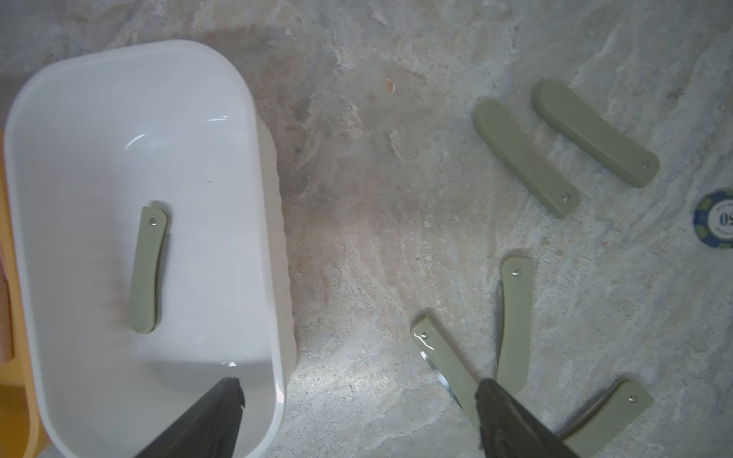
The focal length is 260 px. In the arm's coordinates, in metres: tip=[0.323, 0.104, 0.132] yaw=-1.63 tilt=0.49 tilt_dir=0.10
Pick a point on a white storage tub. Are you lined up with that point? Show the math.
White storage tub: pixel (136, 126)
Going straight down, the gripper lands at: (370, 309)
Gap right in the picture ≈ -0.191 m
Gap up in the picture ≈ 0.139 m
Picture right, in the arm's axes = (cos(yaw), sin(yaw)) = (cos(-1.63), sin(-1.63)) = (-0.059, -0.998)
Picture up, in the arm's axes = (-sin(yaw), cos(yaw)) = (0.998, -0.059)
Move = gap right × picture right + gap up × picture up = -0.191 × (-0.059, -0.998) + 0.139 × (0.998, -0.059) = (0.150, 0.182) m
Target = tip + move = (0.323, 0.104) + (0.150, 0.182) = (0.473, 0.286) m
Distance to move = √(0.150² + 0.182²) = 0.236 m
Lined up (within 0.02 m)? 0.236 ≥ 0.02, so no
